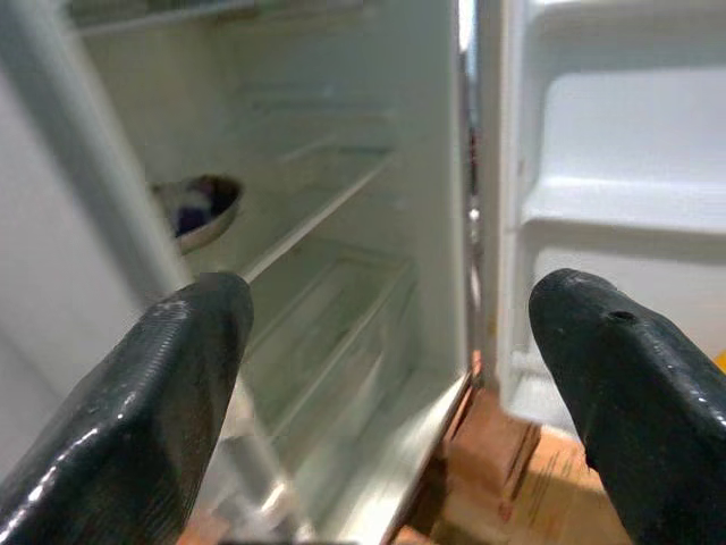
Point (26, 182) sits 215 millimetres from the camera.
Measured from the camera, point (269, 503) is 393 millimetres away.
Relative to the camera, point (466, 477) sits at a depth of 786 millimetres.
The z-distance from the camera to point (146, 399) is 61 millimetres.
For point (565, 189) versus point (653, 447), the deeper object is point (565, 189).
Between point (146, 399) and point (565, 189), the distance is 545 millimetres.
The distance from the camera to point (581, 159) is 503 millimetres.
